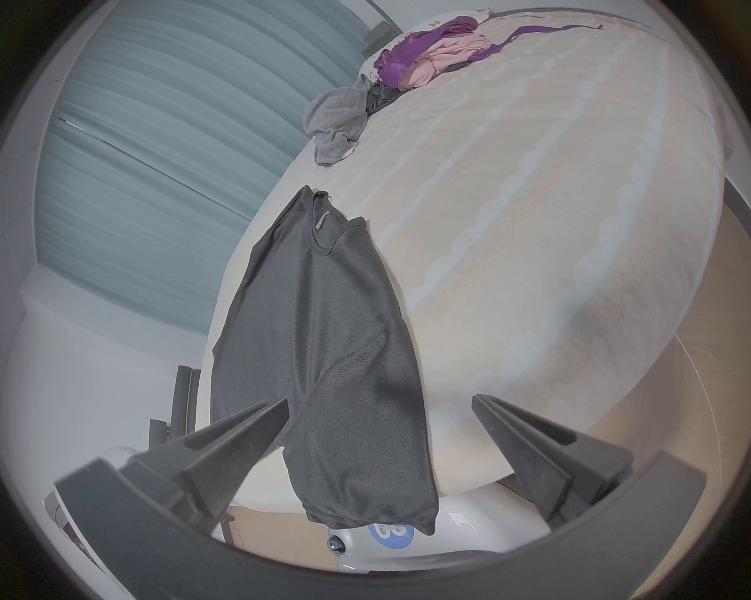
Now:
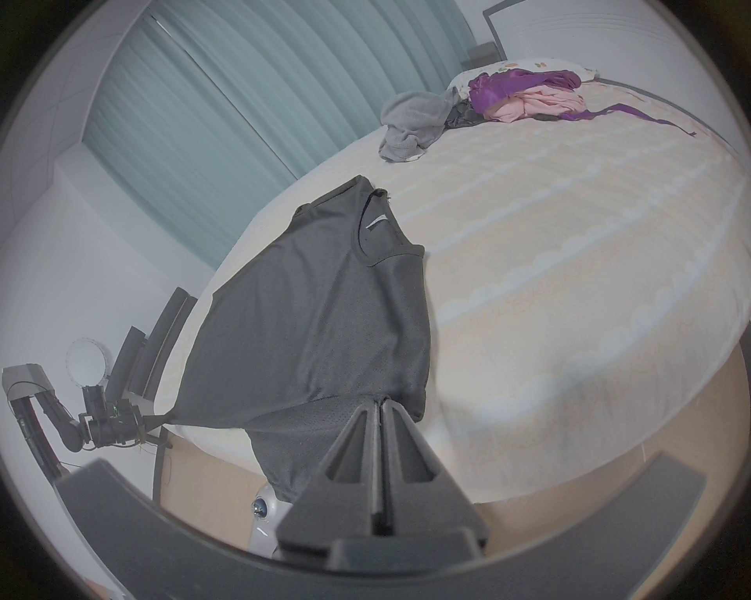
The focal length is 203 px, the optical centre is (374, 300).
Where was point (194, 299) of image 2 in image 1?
[198, 370]
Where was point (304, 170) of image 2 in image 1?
[254, 208]
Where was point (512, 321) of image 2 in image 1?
[503, 255]
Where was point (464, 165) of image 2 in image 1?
[397, 138]
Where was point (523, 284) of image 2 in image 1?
[498, 217]
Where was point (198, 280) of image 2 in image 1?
[195, 350]
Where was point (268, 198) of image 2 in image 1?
[230, 248]
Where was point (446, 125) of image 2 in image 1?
[368, 112]
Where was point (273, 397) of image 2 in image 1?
[299, 432]
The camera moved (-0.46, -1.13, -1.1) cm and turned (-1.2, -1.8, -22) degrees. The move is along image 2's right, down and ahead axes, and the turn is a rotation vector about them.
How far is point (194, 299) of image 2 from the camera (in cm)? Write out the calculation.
In image 1: (198, 370)
Lens distortion: too large to triangulate
Depth by eye ≈ 179.7 cm
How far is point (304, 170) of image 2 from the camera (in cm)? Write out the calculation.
In image 1: (254, 208)
Lens distortion: too large to triangulate
Depth by eye ≈ 139.8 cm
